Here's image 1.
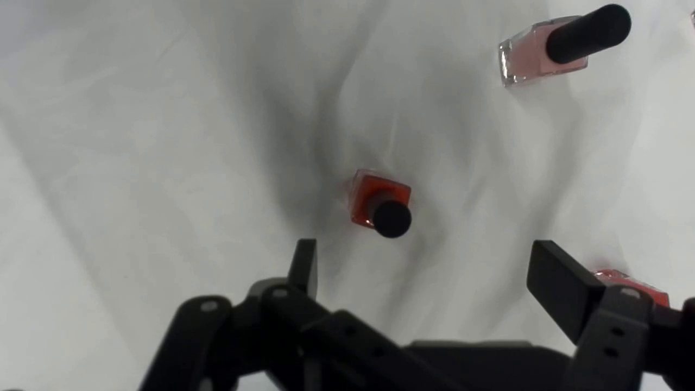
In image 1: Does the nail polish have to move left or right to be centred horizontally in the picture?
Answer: left
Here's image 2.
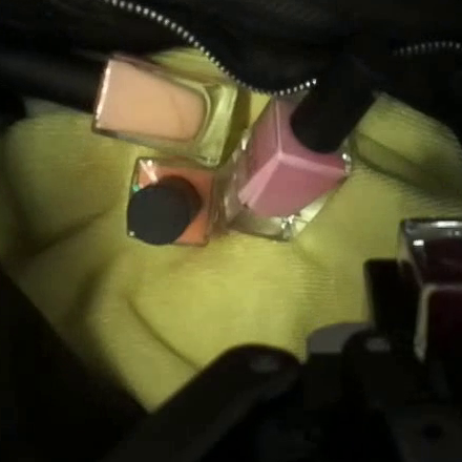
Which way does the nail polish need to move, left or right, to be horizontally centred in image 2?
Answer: right
